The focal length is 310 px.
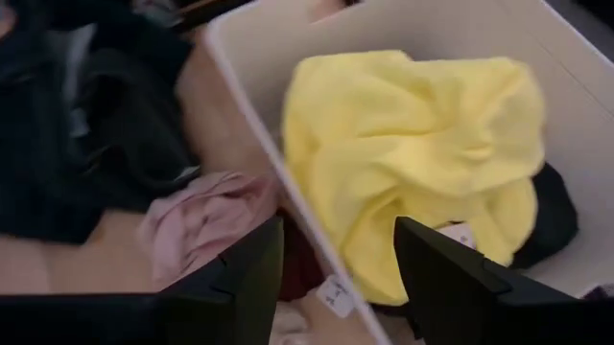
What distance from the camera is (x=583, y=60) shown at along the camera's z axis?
0.921 feet

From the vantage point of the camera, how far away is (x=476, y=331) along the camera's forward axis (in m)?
0.061

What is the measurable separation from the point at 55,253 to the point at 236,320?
1.655 feet

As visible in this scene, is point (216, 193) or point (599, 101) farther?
point (216, 193)

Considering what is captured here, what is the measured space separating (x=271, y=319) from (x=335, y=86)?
0.225 metres

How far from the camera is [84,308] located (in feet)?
0.115

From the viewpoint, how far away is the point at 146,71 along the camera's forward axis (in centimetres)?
40.2

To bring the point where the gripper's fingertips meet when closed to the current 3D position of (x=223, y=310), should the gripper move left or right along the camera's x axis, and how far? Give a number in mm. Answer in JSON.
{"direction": "left", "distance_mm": 25}

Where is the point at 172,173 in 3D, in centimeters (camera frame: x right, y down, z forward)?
(-17.6, 0.0, 40.1)

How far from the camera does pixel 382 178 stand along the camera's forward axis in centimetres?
24.3

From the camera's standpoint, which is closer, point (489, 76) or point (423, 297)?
point (423, 297)

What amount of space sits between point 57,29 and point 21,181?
20.1cm

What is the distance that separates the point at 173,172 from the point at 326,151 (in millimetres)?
237

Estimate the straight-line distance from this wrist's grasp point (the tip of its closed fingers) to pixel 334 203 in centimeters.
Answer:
14.6

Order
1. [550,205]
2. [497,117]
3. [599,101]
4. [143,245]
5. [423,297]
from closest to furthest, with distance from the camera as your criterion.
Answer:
[423,297] → [497,117] → [599,101] → [550,205] → [143,245]

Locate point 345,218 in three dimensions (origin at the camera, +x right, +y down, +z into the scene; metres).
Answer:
(0.030, 0.036, 0.251)

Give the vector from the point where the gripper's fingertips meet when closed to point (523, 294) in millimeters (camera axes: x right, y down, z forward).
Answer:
(28, 3, -54)

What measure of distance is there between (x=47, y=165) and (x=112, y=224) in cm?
11.4

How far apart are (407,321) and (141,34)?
20.64 inches

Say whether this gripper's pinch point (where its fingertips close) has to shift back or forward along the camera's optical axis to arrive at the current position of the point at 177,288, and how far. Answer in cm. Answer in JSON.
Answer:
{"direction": "back", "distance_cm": 4.9}

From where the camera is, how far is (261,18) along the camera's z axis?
0.300m

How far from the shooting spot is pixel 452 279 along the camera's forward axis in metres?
0.068

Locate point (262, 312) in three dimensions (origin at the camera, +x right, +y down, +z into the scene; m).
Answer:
(-0.011, 0.034, 0.076)

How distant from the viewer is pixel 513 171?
248 millimetres

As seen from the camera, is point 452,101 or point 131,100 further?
point 131,100

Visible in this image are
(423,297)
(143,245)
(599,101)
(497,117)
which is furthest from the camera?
(143,245)

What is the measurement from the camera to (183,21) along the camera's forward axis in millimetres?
540
